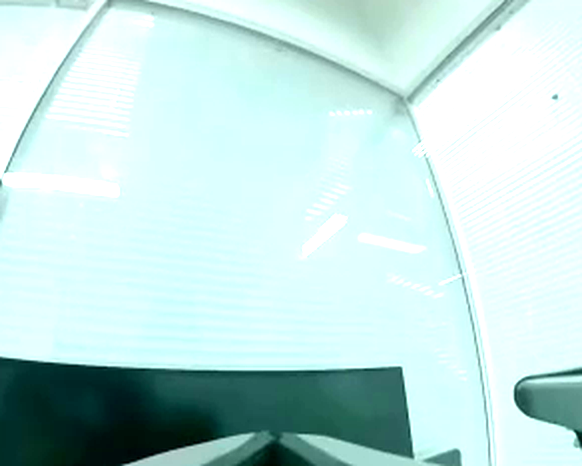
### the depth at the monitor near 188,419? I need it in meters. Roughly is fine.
0.26

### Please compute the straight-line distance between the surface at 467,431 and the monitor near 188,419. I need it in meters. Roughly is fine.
0.79

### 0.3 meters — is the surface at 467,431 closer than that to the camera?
no

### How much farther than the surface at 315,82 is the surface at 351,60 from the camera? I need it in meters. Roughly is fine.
0.16

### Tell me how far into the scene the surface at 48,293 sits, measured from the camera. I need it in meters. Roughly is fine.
0.40

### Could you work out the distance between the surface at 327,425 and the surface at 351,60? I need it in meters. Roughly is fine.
1.31

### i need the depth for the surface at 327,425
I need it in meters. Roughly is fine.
0.35

